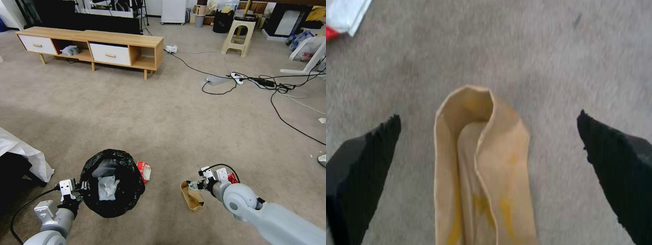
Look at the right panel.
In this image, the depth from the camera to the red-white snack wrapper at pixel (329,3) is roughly 29.6 cm.
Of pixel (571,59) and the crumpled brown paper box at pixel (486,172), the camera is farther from pixel (571,59).
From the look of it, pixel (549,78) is 30.7 cm from the camera.
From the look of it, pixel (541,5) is 32.5 cm from the camera.
